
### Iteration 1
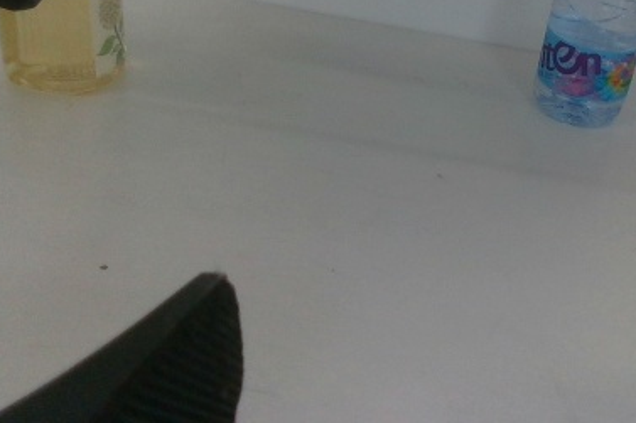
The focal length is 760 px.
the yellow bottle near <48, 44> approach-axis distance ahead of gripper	350 mm

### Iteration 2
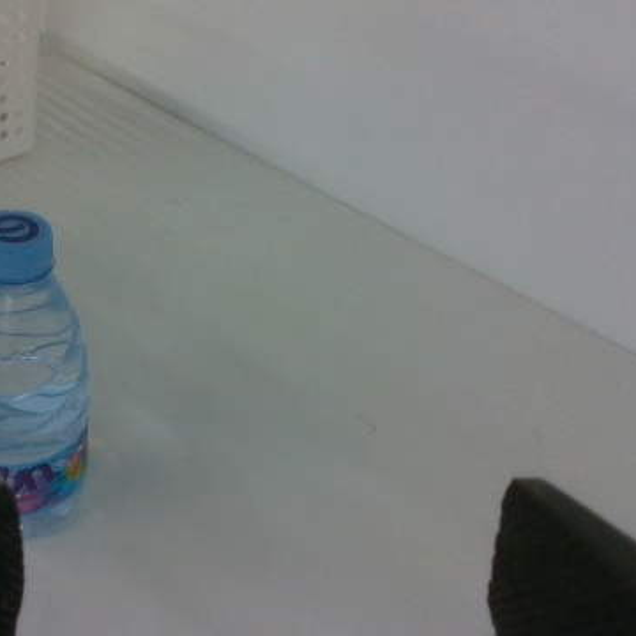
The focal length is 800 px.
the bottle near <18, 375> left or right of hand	left
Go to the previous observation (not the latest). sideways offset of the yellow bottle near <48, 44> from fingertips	240 mm to the left
